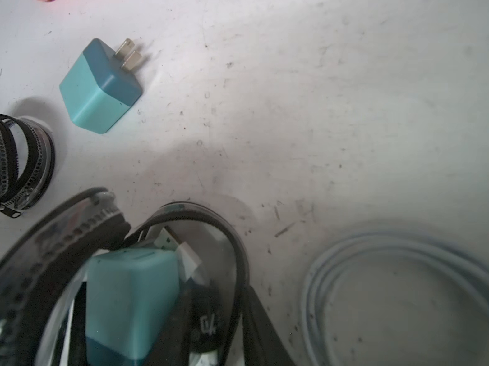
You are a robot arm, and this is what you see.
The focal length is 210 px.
(1) right of the claw: the teal adapter at (129, 300)?
Solution: no
(2) How far apart are the fingertips and the loose adapter at (102, 87) (cm)? Say it as you would aloud.
Solution: thirteen centimetres
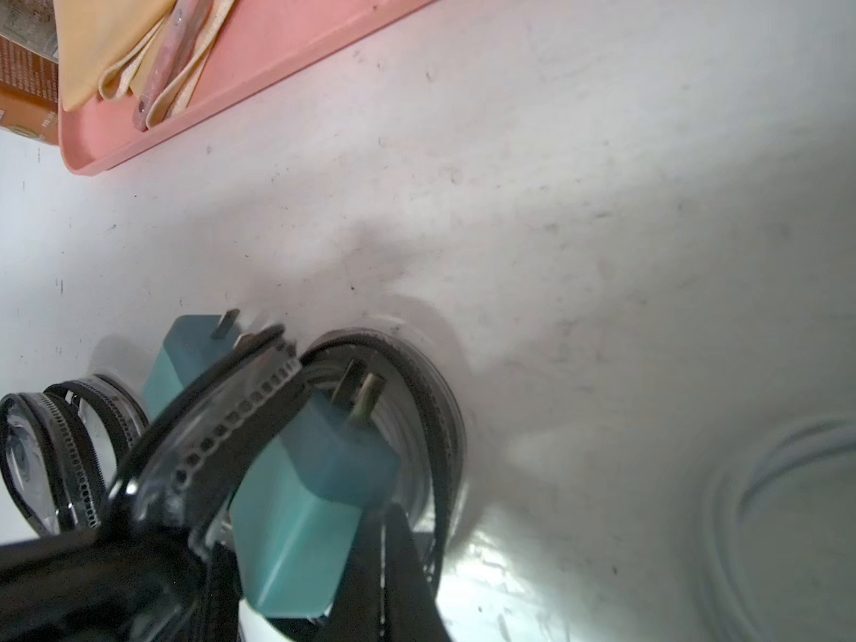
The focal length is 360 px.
(3) right of the claw: the white coil at (804, 517)?
Solution: yes
